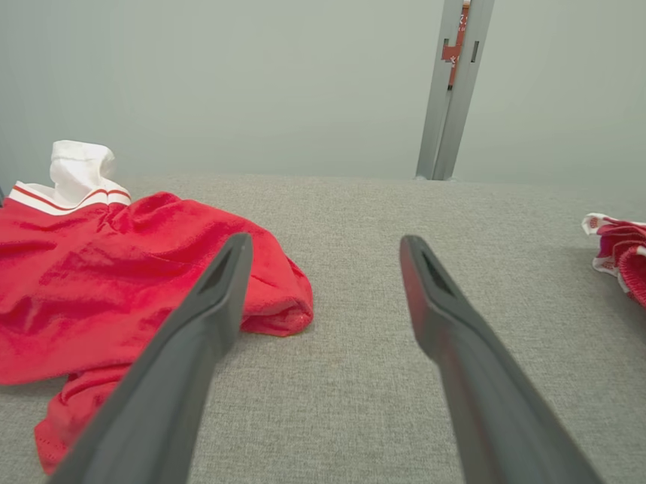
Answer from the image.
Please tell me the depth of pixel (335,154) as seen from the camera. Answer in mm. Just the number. 746
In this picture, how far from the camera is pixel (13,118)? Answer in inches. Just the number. 28.0
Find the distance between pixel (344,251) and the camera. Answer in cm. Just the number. 31.7
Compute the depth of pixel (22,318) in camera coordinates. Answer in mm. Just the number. 221
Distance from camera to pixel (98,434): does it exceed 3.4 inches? no
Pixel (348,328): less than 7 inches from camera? no
